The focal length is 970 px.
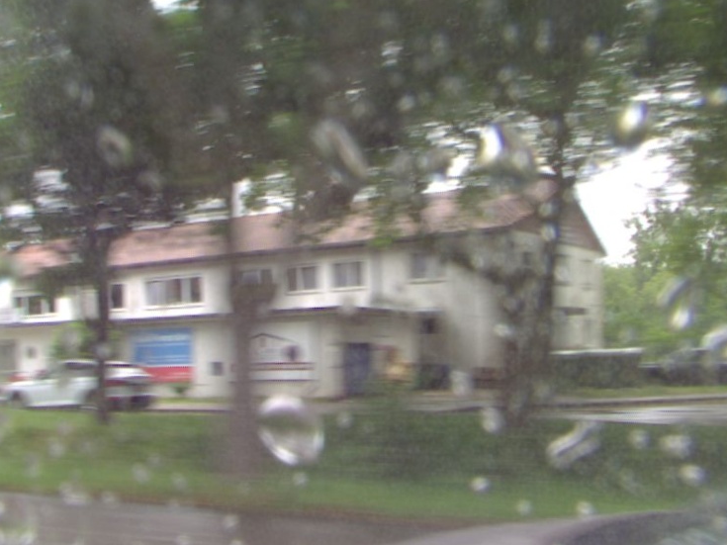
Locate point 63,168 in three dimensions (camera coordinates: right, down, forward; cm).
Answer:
(-368, -122, 1181)

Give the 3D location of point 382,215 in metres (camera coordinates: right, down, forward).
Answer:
(0.57, -1.83, 33.32)

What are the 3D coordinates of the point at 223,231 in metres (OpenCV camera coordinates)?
(-1.43, -0.39, 9.82)

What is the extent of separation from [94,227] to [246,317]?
4.39m

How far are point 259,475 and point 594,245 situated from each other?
41.7 m

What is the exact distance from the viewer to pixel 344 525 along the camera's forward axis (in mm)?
8377

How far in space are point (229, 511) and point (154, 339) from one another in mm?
29659

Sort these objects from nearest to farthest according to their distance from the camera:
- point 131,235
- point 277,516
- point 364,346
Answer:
point 277,516, point 131,235, point 364,346

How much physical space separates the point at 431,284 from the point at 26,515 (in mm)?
33169

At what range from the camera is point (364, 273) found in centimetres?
4296

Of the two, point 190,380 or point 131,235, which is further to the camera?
point 190,380

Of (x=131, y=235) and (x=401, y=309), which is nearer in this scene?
(x=131, y=235)

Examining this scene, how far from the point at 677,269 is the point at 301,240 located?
134 feet

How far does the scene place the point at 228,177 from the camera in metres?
9.93

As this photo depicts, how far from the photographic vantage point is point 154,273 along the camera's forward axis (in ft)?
160

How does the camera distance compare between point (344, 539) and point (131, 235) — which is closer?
point (344, 539)

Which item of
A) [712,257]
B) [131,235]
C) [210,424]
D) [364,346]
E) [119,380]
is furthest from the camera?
[712,257]

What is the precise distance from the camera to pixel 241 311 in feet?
32.8

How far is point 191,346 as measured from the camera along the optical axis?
121 feet

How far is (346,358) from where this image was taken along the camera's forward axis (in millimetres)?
34661

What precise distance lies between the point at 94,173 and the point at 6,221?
6.44 meters

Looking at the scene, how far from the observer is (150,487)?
1024 cm

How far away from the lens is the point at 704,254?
48.5 metres
